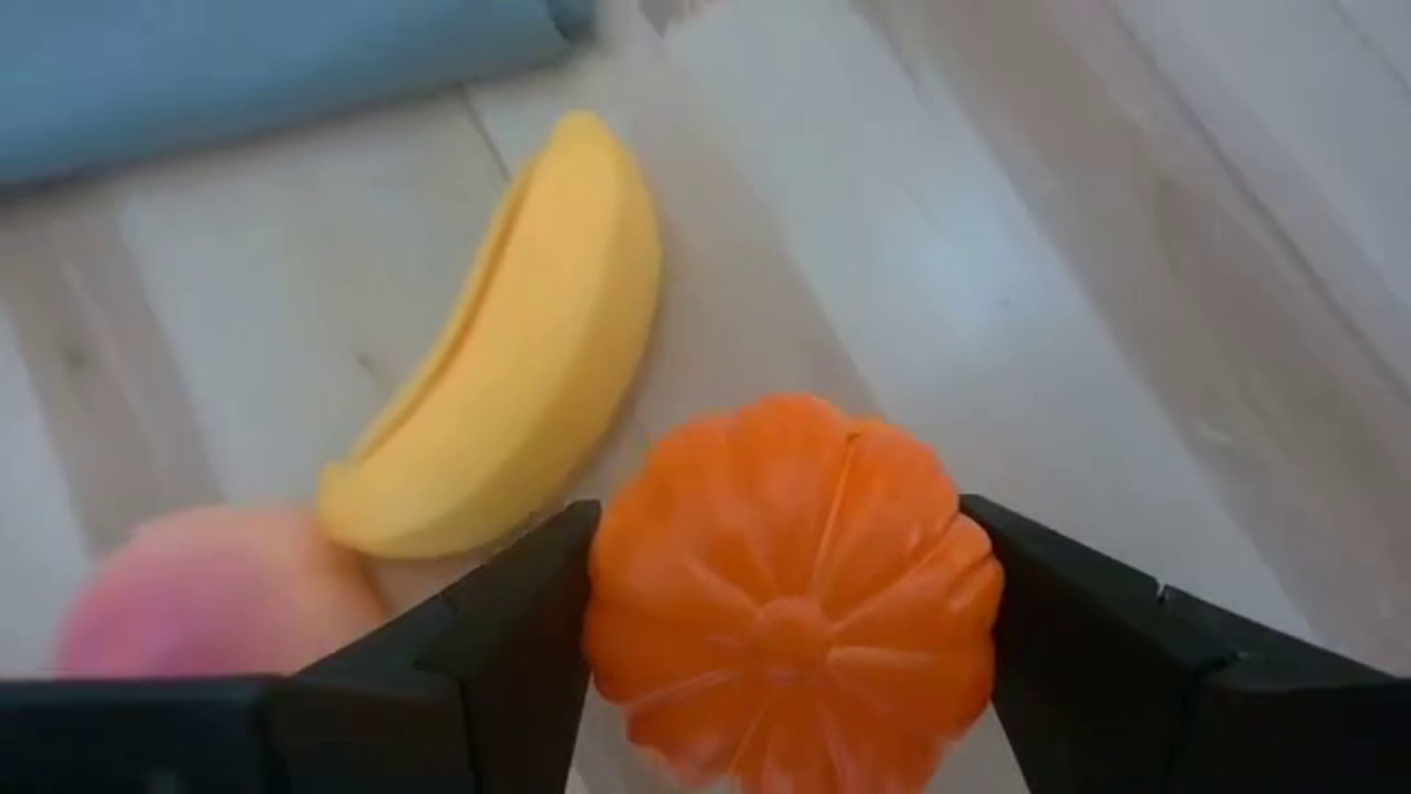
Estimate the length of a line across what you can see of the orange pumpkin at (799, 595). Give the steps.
True span ≈ 4.9 cm
Opposite edges: (594, 579), (994, 611)
Span in pixels = √((994 - 594)² + (611 - 579)²) = 401 px
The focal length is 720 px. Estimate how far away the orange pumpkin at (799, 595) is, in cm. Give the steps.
Depth = focal length × true span / span in pixels = 720 × 4.9 / 401 = 8.8 cm
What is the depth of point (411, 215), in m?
0.16
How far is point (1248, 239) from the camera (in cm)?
13.0
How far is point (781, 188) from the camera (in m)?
0.15
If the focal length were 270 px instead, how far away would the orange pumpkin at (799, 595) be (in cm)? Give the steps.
Depth = focal length × true span / span in pixels = 270 × 4.9 / 401 = 3.3 cm
